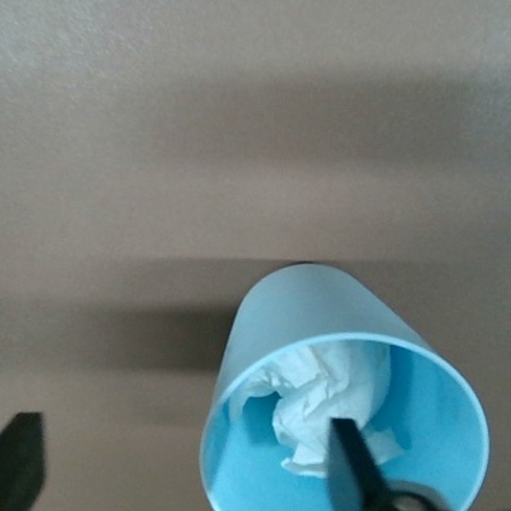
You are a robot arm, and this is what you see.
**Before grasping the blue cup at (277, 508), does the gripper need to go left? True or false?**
false

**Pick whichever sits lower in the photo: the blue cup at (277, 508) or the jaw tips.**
the blue cup at (277, 508)

